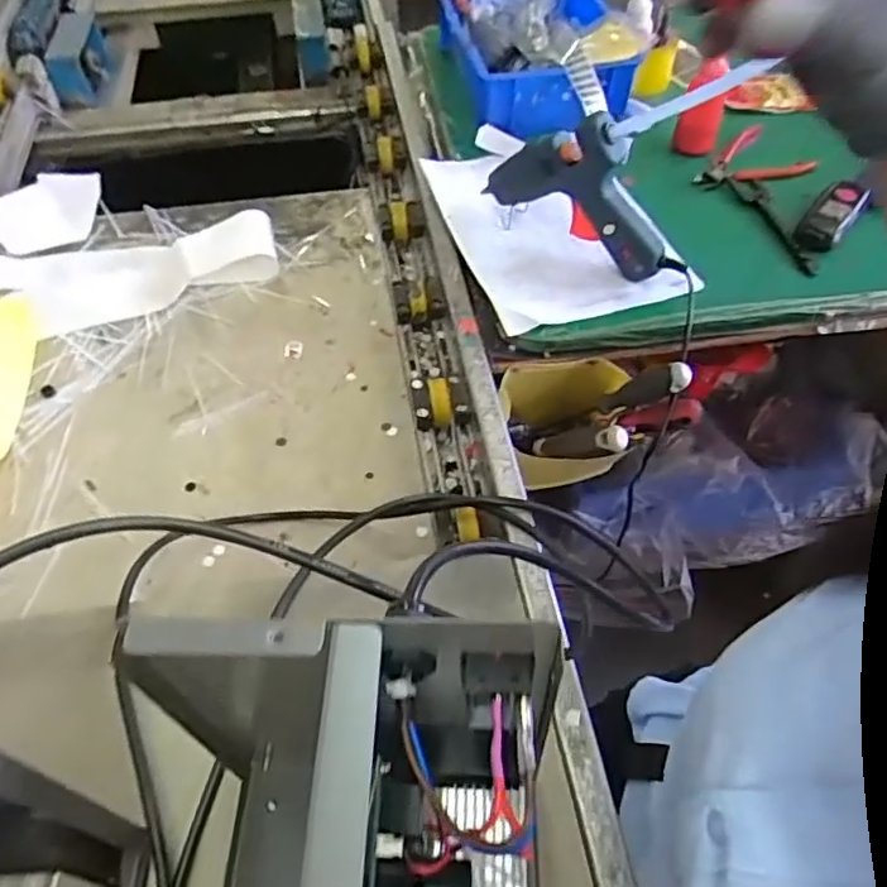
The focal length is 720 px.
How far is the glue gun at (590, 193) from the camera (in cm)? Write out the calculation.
Opposite edges: (583, 119), (651, 276)
Physical size across the line of sight ≈ 16.7 cm
Size in pixels = √((651 - 583)² + (276 - 119)²) = 171 px
Depth = focal length × physical size / size in pixels = 720 × 16.7 / 171 = 70.3 cm
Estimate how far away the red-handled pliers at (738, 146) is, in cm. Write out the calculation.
Opposite edges: (695, 177), (816, 168)
Physical size across the line of sight ≈ 14.2 cm
Size in pixels = √((816 - 695)² + (177 - 168)²) = 121 px
Depth = focal length × physical size / size in pixels = 720 × 14.2 / 121 = 84.5 cm
